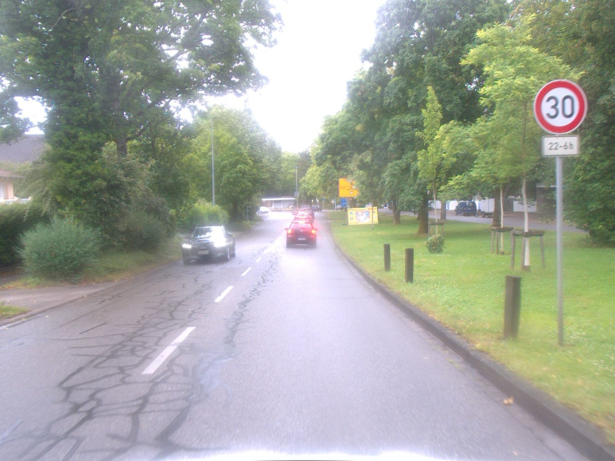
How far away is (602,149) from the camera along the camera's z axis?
2515 centimetres

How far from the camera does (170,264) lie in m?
24.9

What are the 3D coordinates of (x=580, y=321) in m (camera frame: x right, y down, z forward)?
(3.87, 1.23, 8.82)

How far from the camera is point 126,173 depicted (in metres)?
20.8

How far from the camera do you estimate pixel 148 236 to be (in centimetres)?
2543

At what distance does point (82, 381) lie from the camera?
243 inches

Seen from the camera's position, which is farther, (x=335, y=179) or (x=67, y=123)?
(x=335, y=179)

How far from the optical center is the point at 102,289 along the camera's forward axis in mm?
16282

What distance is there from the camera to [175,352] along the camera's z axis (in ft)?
24.1

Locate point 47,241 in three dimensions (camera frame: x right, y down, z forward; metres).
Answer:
(-7.34, 0.30, 17.49)

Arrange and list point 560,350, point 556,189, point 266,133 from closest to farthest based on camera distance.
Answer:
point 560,350 → point 556,189 → point 266,133

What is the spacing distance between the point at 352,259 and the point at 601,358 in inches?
667

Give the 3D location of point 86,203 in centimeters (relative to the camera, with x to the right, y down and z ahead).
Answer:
(-671, -80, 1874)

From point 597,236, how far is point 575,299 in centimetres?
1540

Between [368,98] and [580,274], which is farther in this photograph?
[368,98]

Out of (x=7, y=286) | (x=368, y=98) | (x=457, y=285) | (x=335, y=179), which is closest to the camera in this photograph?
(x=457, y=285)

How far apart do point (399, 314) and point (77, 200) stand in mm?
11917

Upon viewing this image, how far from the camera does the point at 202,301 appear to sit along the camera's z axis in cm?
1212

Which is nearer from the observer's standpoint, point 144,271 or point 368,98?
point 144,271

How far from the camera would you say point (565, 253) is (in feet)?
70.4

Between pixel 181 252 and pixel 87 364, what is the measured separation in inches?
957

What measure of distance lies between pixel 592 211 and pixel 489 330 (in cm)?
2020

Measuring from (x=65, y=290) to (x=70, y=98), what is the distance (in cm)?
552
